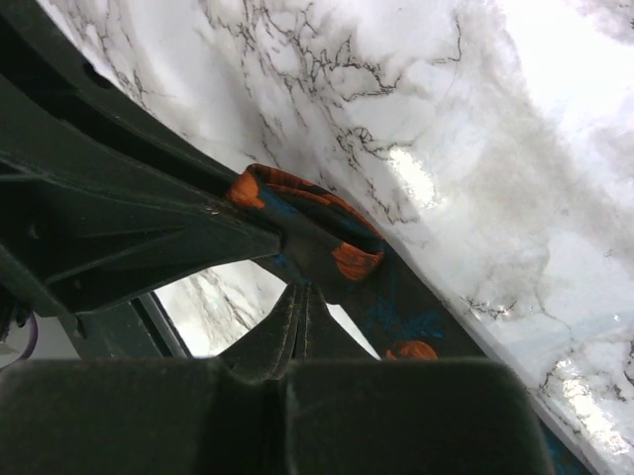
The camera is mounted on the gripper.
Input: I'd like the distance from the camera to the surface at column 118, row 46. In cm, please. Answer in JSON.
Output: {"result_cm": 24.1}
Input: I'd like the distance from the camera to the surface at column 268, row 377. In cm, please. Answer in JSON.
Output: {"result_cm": 6.5}
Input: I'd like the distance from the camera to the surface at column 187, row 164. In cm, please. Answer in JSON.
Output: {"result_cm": 13.3}
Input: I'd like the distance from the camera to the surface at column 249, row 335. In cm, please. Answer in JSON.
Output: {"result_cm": 9.4}
